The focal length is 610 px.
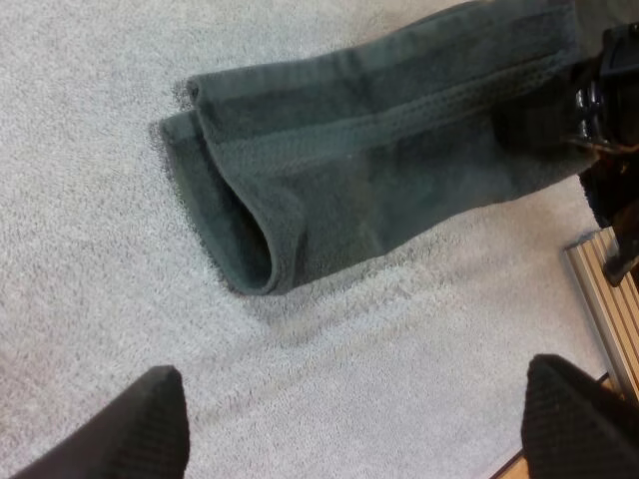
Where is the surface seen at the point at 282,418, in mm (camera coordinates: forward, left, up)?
(365, 30, -101)

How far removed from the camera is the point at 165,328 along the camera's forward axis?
337 mm

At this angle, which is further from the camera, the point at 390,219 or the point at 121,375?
the point at 390,219

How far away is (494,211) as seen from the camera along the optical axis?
543 millimetres

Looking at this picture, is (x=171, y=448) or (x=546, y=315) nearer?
(x=171, y=448)

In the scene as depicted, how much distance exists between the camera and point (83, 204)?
32.9 cm

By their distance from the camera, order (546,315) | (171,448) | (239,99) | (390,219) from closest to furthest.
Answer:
1. (171,448)
2. (239,99)
3. (390,219)
4. (546,315)

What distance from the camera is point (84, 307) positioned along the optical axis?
31.5 centimetres

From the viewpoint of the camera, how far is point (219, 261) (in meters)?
0.364

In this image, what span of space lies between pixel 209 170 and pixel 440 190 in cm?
18.6

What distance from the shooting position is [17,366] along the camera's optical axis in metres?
0.290

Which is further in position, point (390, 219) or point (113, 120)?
point (390, 219)

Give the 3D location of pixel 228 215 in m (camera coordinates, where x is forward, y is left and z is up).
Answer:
(0.373, 0.063, 0.022)

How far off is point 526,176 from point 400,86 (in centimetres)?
12.6

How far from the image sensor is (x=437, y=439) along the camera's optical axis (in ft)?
1.426

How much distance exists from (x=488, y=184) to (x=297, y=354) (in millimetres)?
214

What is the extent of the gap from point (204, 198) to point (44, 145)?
9.0cm

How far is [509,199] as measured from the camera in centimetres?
50.4

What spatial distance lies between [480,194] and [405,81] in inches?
4.31

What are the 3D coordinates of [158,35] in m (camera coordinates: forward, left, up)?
(0.385, 0.109, 0.135)

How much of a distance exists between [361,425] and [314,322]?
0.244 ft

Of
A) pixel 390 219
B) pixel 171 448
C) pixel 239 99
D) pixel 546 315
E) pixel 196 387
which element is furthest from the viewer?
pixel 546 315

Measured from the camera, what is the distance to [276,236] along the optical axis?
0.369m
